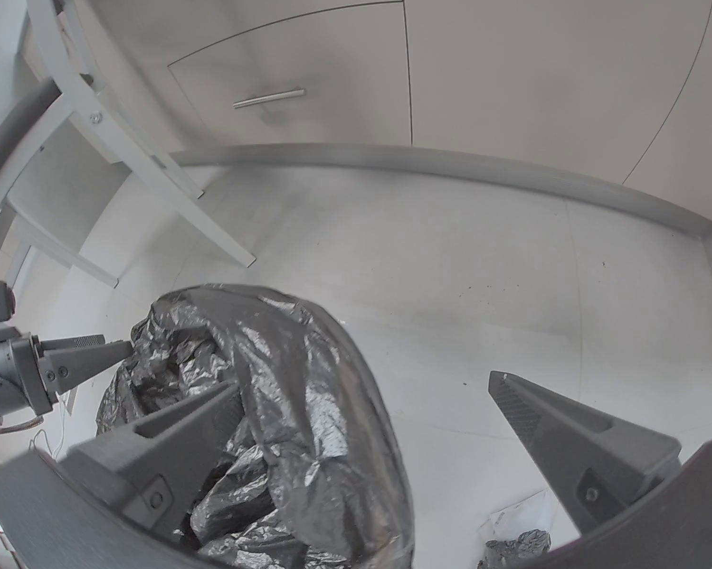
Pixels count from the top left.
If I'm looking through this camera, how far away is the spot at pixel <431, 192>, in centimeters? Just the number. 45.4
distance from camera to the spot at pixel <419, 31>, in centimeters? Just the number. 19.3
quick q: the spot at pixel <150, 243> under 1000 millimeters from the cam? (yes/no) Yes.
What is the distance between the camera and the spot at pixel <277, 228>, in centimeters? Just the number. 49.0
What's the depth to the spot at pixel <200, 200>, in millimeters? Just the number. 592
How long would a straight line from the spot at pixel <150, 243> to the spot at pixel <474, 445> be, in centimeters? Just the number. 85.6
